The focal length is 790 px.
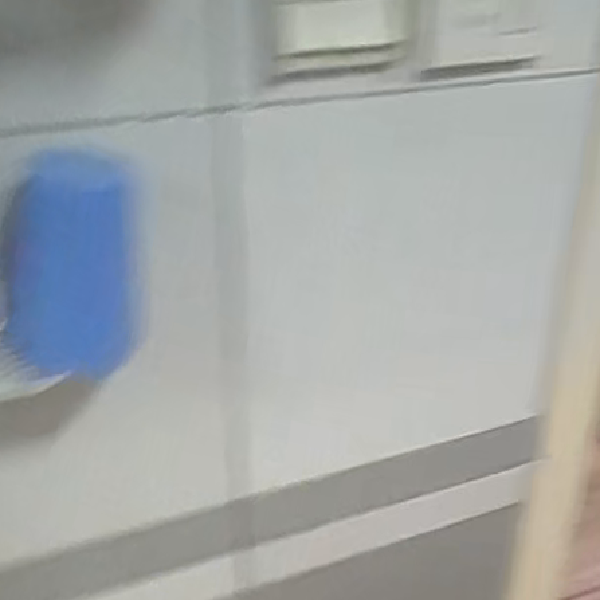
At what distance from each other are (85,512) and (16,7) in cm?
33.6

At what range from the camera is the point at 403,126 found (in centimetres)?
51.6

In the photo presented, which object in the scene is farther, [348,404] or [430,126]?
[348,404]

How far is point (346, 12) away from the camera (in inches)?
17.02

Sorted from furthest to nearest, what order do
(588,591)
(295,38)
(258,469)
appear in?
(588,591) → (258,469) → (295,38)

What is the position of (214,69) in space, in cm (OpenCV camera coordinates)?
(-4.7, -12.8, 43.6)

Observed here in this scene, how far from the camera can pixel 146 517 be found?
57.5 cm

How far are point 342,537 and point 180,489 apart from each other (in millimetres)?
165

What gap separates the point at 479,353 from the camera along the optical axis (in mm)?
651

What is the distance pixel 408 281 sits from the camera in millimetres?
609

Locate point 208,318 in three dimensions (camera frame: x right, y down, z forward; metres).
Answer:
(-0.060, 0.012, 0.528)

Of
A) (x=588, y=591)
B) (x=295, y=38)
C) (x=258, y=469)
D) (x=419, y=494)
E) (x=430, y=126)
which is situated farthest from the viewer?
(x=588, y=591)

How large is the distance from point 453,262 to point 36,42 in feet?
1.146

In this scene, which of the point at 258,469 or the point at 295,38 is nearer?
the point at 295,38

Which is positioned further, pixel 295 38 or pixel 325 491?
pixel 325 491

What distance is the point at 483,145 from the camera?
551 mm

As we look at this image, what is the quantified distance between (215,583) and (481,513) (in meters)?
0.248

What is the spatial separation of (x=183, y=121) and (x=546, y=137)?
27.2cm

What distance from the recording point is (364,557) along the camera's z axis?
0.697 m

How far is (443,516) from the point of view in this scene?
0.703 metres

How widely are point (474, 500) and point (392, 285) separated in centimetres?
23.1

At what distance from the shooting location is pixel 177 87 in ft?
1.425

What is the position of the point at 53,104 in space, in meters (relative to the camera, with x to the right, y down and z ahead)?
(-0.129, -0.102, 0.414)
